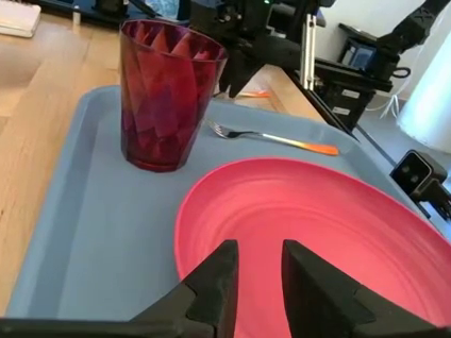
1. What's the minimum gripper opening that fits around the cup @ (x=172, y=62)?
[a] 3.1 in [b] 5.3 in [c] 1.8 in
a
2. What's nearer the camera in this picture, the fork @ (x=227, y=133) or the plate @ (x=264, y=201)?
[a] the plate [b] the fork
a
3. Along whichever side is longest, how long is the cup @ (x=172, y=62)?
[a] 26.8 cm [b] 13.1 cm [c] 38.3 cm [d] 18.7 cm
b
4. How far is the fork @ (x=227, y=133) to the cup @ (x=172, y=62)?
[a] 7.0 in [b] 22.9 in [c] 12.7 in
a
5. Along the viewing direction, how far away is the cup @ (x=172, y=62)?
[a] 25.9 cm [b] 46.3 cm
a
